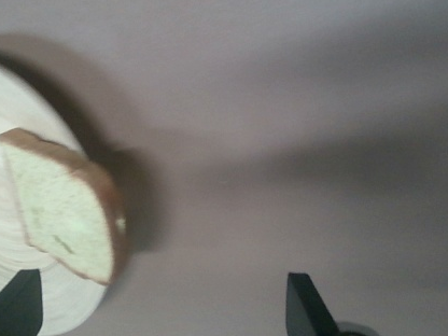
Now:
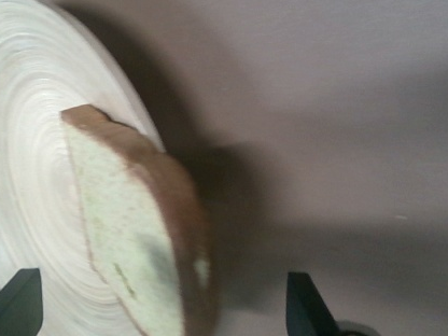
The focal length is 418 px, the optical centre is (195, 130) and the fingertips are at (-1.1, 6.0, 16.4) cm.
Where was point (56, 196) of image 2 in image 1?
out of view
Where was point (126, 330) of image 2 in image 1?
[64, 281]
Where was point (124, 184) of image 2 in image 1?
[66, 182]
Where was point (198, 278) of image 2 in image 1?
[119, 229]
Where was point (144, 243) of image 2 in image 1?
[82, 216]
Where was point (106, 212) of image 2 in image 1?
[47, 201]
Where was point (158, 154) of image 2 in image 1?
[87, 162]
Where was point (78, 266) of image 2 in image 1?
[9, 249]
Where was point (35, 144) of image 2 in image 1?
out of view
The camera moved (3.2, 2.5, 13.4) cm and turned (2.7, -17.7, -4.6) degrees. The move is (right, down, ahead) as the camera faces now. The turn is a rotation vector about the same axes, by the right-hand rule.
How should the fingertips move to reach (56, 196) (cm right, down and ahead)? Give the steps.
Same point in image 1: out of view, so can't triangulate
Estimated depth: about 34.8 cm
Right of the camera = (x - centre x) * depth / focal length = (56 - 195) * 34.8 / 418 = -11.6 cm
Down from the camera = (y - centre y) * depth / focal length = (196 - 130) * 34.8 / 418 = 5.5 cm
From the fingertips = (right, down, depth) - fingertips = (-11.6, 5.5, 34.8) - (-1.1, 6.0, 16.4) = (-10.5, -0.5, 18.4) cm
Between the fingers? no
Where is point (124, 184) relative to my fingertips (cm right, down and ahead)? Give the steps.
Same point in image 1: (66, 182)
Lens distortion: small
Corrected for the turn = (66, 182) rotated by (-2.7, 17.7, 4.6) degrees = (194, 194)
Parallax in x = 194 - 124 = 70 px
Pixels from centre = 194 - 195 = -1 px
Depth = (focal length * move right - pixels from centre * move ahead) / parallax = (418 * 3.2 - (-1) * 13.4) / 70 = (1337.6 - (-13.4)) / 70 = 1351 / 70 = 19.3 cm
Right of the camera = (x - centre x) * depth / focal length = (124 - 195) * 19.3 / 418 = -3.3 cm
Down from the camera = (y - centre y) * depth / focal length = (184 - 130) * 19.3 / 418 = 2.5 cm
From the fingertips = (right, down, depth) - fingertips = (-3.3, 2.5, 19.3) - (-1.1, 6.0, 16.4) = (-2.2, -3.5, 2.9) cm
Between the fingers? no
